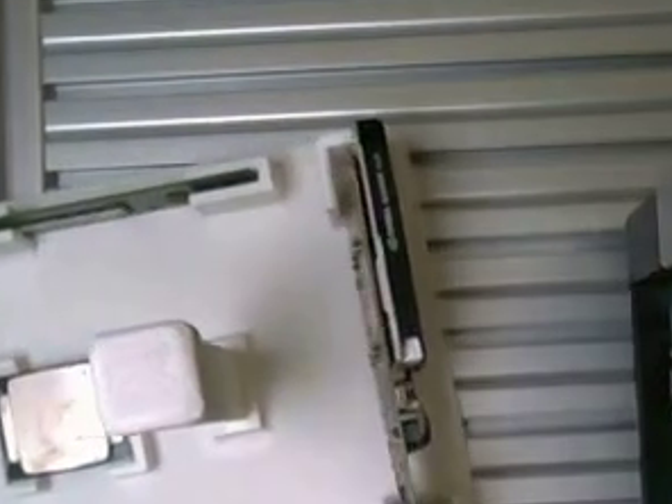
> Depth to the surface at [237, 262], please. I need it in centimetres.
39.5
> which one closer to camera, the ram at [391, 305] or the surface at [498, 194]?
ram at [391, 305]
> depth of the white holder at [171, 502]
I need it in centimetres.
38.0
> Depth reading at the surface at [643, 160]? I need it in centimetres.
40.0
